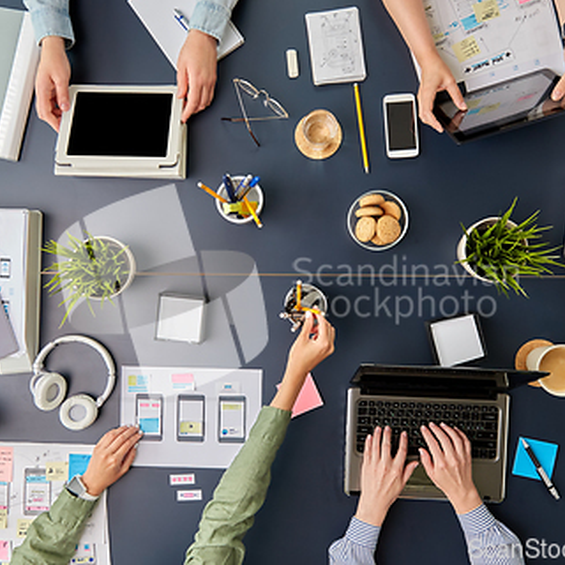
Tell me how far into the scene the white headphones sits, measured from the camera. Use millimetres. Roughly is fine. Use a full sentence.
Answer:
In camera coordinates, the white headphones have a depth of 1091 millimetres.
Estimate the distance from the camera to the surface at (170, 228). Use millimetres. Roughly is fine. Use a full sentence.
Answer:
Relative to the camera, the surface at (170, 228) sits at a depth of 1096 millimetres.
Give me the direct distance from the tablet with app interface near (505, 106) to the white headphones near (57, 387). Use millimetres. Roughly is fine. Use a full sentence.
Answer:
A straight line from the tablet with app interface near (505, 106) to the white headphones near (57, 387) would be 1067 millimetres long.
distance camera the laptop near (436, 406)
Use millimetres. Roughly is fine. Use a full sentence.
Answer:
By my estimate, the laptop near (436, 406) is 1039 millimetres from the camera.
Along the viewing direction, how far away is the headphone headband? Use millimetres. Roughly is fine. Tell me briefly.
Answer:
The headphone headband is at a depth of 1088 millimetres.
